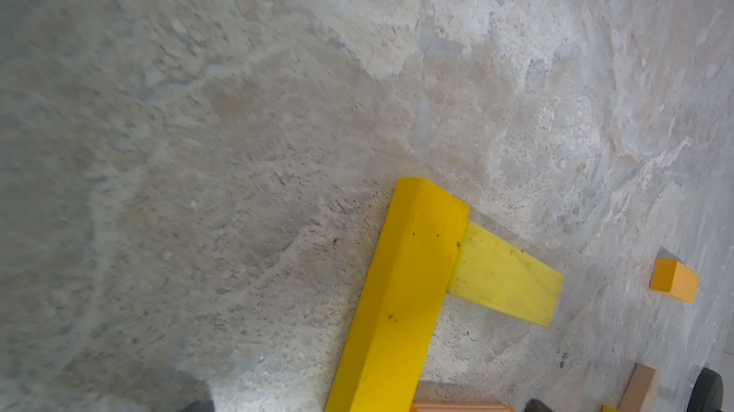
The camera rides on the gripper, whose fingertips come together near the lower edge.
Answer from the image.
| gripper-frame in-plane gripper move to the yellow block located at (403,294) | right by 1.3 centimeters, then up by 2.0 centimeters |
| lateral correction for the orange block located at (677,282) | right |
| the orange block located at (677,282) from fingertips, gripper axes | right by 28.1 centimeters, then down by 8.1 centimeters, then forward by 17.5 centimeters |
